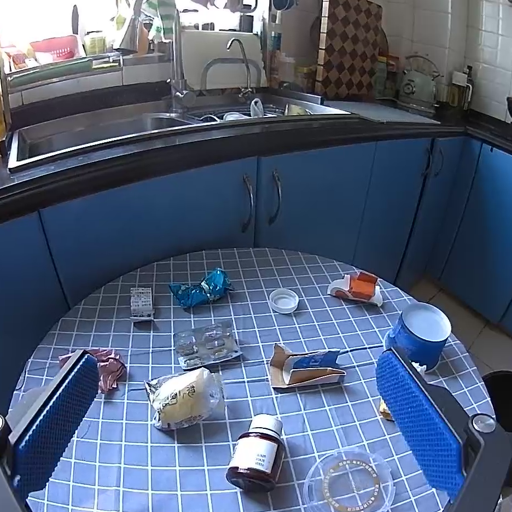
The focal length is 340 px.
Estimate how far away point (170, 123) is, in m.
0.812
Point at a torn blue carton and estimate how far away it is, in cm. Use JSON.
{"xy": [306, 367], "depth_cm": 36.3}
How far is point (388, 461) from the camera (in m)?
0.266
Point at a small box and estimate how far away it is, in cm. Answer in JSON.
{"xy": [141, 301], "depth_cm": 43.0}
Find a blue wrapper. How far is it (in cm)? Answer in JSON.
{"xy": [202, 288], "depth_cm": 44.3}
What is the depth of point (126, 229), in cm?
48.6
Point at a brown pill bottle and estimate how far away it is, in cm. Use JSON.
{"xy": [256, 457], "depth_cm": 24.2}
